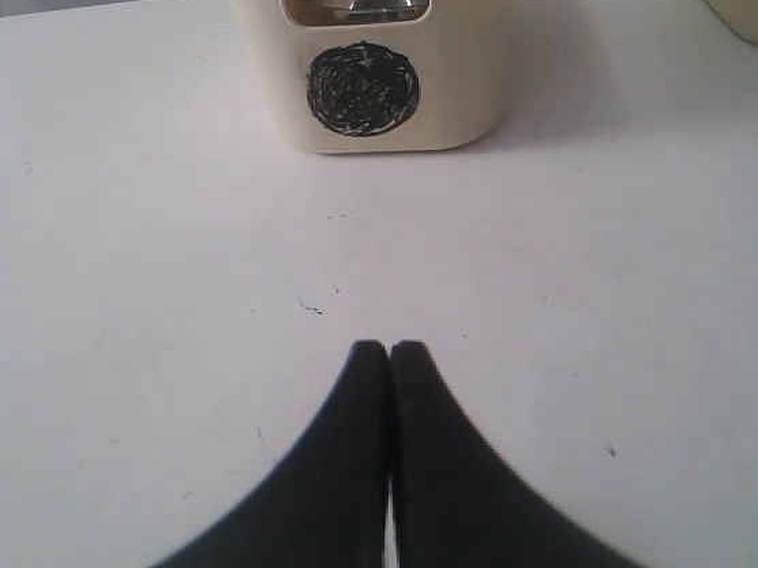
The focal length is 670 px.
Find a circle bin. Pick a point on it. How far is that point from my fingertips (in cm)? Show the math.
Where the fingertips would meet: at (388, 389), depth ≈ 12.0 cm
Circle bin: at (374, 29), depth ≈ 36.3 cm
Ahead = object depth − fingertip depth = 36.3 − 12.0 = 24.3 cm
Right of the fingertips ≈ -0.4 cm
Down from the fingertips ≈ -13.0 cm
Straight-line distance = √(ahead² + right² + down²) = √(24.3² + (-0.4)² + (-13.0)²) = 27.6 cm
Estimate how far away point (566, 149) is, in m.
0.414
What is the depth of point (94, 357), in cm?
32.4
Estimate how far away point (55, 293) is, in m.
0.363
